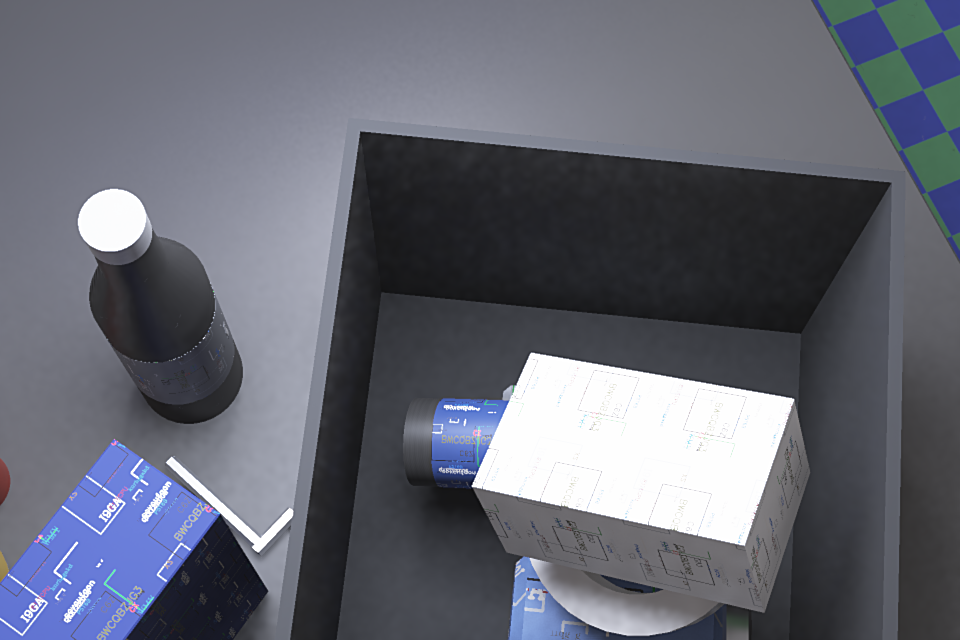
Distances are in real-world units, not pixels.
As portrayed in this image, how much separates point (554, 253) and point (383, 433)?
150mm

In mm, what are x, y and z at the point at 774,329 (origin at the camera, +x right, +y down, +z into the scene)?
(172, 6, 967)

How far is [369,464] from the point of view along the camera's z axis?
941mm

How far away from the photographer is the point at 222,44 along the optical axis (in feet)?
3.38

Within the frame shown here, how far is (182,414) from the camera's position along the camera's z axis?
93.2 cm

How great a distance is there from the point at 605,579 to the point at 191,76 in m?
0.42

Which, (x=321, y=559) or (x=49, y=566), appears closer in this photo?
(x=49, y=566)

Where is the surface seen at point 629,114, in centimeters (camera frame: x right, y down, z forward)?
(9.2, -12.7, 101.9)

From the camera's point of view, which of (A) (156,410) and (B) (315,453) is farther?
(A) (156,410)

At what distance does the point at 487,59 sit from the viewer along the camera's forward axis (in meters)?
1.03

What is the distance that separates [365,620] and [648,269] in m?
0.25

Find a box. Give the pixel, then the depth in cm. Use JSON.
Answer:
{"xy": [646, 479], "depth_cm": 71.0}

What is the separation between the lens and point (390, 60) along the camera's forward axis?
1.03 metres

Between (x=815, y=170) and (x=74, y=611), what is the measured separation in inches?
15.27

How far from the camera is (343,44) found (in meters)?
1.03

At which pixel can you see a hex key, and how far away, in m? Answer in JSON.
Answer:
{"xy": [228, 512], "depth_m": 0.926}

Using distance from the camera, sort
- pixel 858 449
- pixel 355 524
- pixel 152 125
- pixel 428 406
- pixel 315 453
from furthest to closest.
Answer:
pixel 152 125, pixel 355 524, pixel 428 406, pixel 858 449, pixel 315 453

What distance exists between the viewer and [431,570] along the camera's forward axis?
3.022 feet

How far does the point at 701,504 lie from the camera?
696mm
